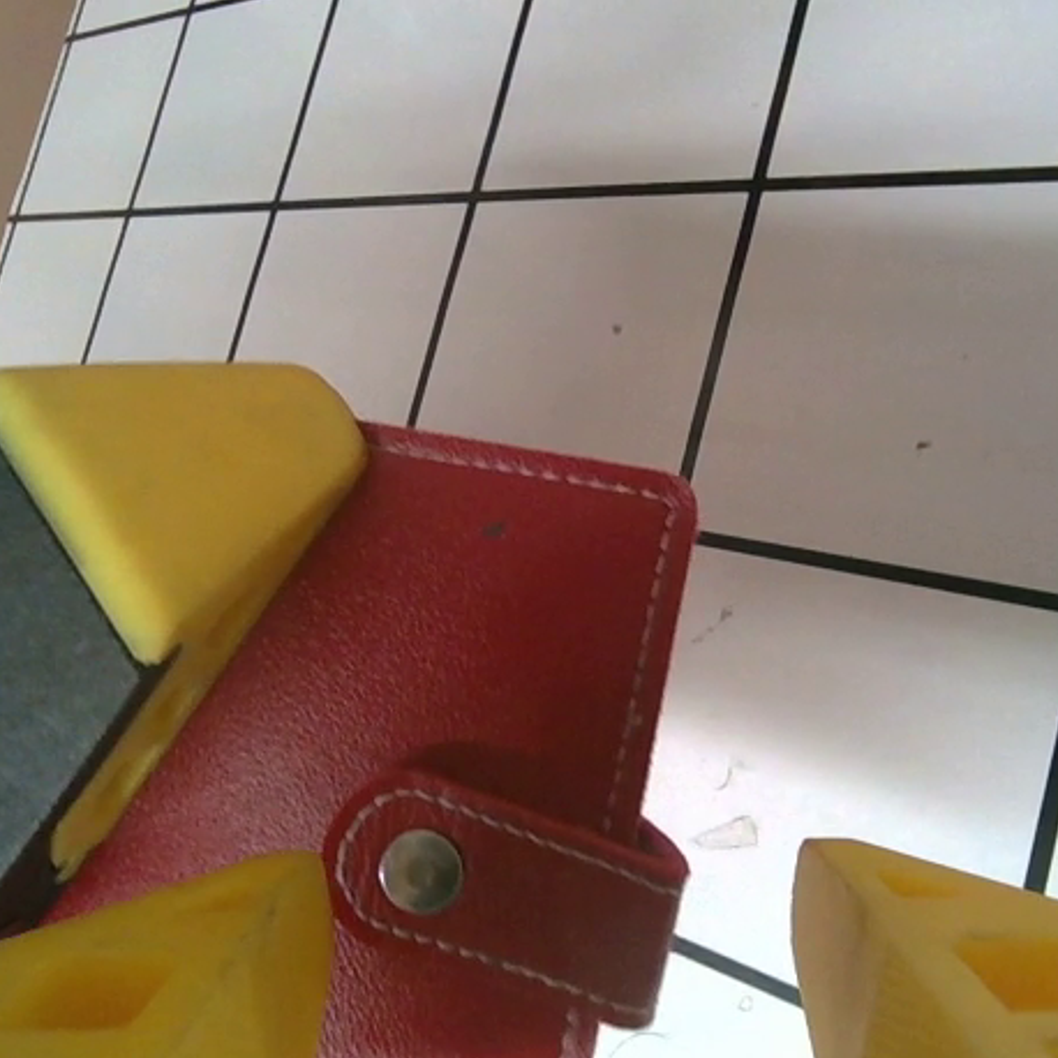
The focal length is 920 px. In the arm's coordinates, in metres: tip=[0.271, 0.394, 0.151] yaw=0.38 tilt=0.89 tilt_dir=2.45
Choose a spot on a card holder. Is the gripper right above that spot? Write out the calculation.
Card holder: at (470, 666)
Going straight down, the gripper lands at: (567, 894)
Gap right in the picture ≈ -0.013 m
Gap up in the picture ≈ 0.026 m
Picture right, in the arm's axes = (cos(yaw), sin(yaw)) = (cos(0.38), sin(0.38)) = (0.929, 0.371)
Picture up, in the arm's axes = (-sin(yaw), cos(yaw)) = (-0.371, 0.929)
Move = gap right × picture right + gap up × picture up = -0.013 × (0.929, 0.371) + 0.026 × (-0.371, 0.929) = (-0.022, 0.019) m
New position = tip + move = (0.271, 0.394) + (-0.022, 0.019) = (0.249, 0.413) m
Distance to move = √((-0.022)² + 0.019²) = 0.029 m
Lined up (within 0.02 m)? 0.029 ≥ 0.02, so no
